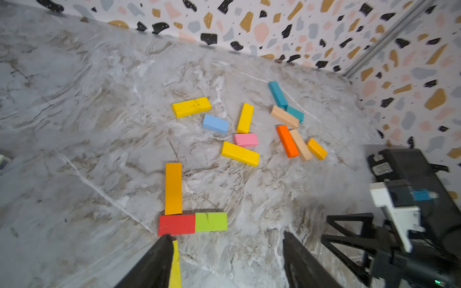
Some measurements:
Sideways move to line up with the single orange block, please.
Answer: Right by 0.160 m.
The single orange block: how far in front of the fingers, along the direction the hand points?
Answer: Around 0.334 m.
